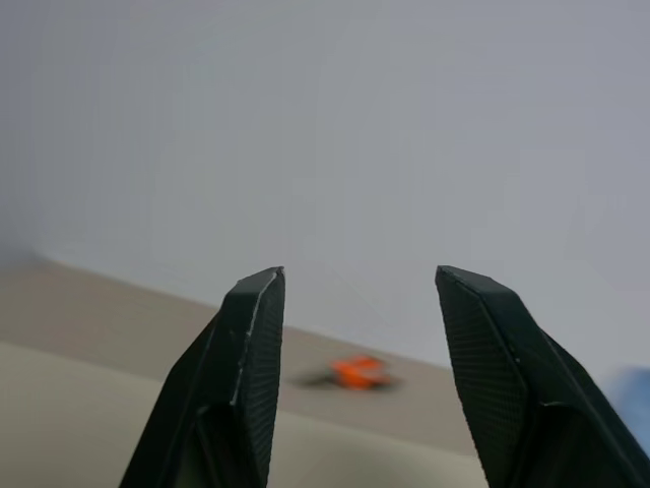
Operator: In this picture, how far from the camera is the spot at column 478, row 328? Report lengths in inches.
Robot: approx. 3.0 in
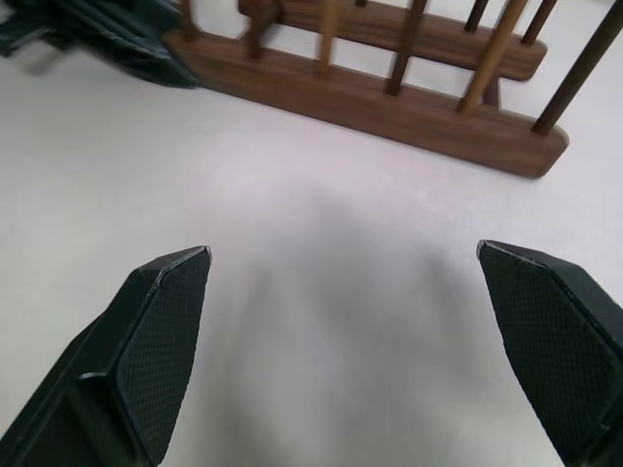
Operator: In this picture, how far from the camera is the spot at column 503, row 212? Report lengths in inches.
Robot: approx. 6.3 in
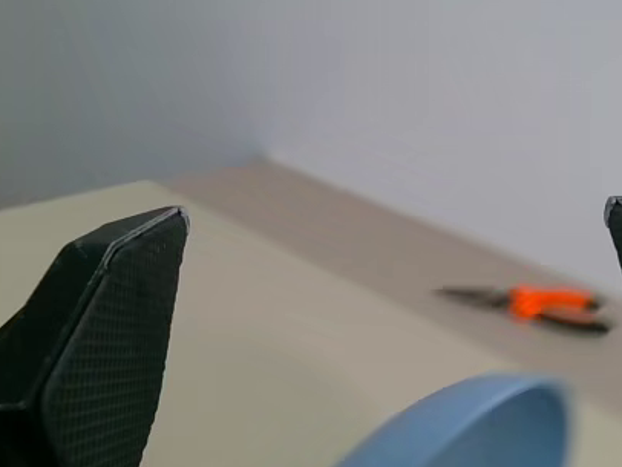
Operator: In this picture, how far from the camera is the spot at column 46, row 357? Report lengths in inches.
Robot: approx. 2.4 in
